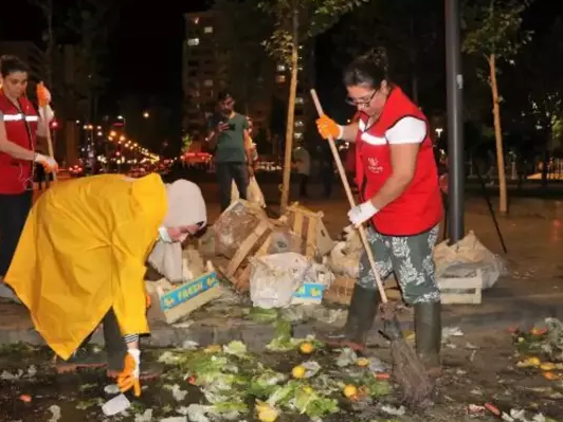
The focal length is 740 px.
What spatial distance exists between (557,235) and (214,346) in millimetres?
7449

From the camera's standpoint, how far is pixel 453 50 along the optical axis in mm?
7800

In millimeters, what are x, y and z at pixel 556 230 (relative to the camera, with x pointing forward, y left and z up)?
(11965, -4424, -307)

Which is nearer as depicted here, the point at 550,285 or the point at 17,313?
the point at 17,313

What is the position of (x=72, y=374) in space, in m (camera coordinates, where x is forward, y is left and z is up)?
(4.86, 1.38, -1.08)

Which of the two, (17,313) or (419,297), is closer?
(419,297)

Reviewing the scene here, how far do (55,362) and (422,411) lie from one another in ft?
8.07

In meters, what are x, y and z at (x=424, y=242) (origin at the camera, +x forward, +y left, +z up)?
(4.65, -0.90, -0.20)

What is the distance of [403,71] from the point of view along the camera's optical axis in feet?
116

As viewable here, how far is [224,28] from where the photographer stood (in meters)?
42.8

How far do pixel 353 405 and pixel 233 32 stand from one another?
3856 cm

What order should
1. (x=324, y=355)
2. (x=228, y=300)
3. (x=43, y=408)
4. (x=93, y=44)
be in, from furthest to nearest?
(x=93, y=44), (x=228, y=300), (x=324, y=355), (x=43, y=408)

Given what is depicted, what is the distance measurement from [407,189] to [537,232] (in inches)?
305

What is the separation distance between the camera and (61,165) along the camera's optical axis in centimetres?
5122

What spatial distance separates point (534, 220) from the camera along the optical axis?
13.5 m

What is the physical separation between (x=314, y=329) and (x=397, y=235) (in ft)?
4.92

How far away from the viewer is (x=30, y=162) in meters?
6.23

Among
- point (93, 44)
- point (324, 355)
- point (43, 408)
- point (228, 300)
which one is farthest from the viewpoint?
point (93, 44)

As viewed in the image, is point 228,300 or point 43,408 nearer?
point 43,408

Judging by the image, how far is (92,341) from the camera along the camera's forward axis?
18.5 ft

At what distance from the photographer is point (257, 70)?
43442mm

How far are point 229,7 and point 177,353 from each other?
37326mm

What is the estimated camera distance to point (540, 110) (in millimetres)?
38060
